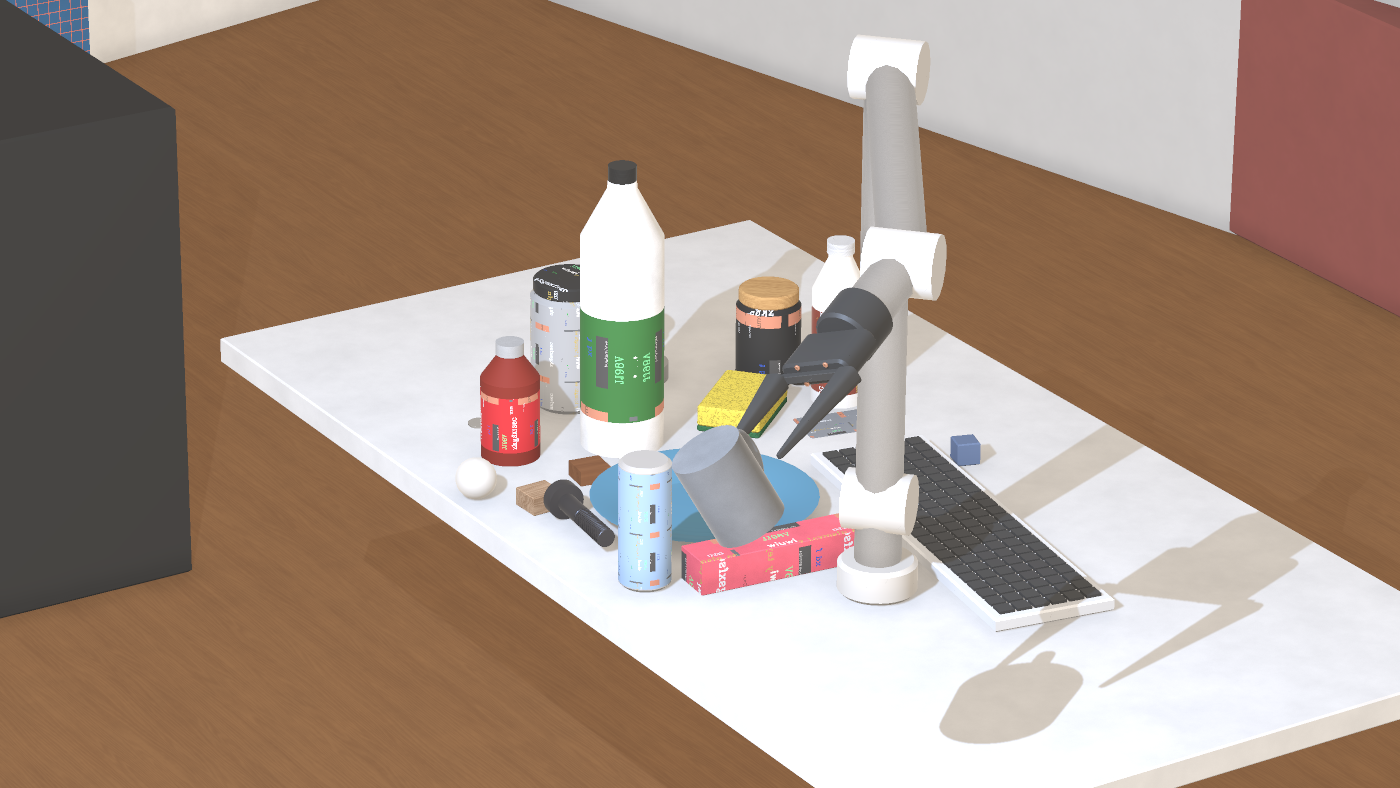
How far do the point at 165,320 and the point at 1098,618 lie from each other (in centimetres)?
215.3

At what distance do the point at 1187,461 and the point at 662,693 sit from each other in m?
1.068

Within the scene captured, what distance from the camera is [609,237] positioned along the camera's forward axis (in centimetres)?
520.8

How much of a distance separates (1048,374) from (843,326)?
10.183 feet

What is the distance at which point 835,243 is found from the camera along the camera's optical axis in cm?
536.9

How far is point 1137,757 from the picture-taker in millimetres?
4679

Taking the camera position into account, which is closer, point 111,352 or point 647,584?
point 647,584

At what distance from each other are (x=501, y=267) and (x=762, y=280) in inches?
99.65

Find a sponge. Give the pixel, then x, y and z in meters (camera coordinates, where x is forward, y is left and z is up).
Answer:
[734,402], at (5.362, -0.037, -0.009)

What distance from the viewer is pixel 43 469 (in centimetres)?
674.6

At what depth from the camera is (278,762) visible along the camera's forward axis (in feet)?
21.047

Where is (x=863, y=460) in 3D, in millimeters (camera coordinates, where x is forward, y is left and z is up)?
(4934, -159, -65)

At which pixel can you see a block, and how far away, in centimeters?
(587,469), 522.9 centimeters

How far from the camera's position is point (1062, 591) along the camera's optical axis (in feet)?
16.299

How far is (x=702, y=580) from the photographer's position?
498.4cm

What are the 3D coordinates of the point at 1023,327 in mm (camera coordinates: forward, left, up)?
(7762, -496, 102)

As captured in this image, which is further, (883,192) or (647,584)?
(647,584)

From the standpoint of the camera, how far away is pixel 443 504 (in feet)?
17.089
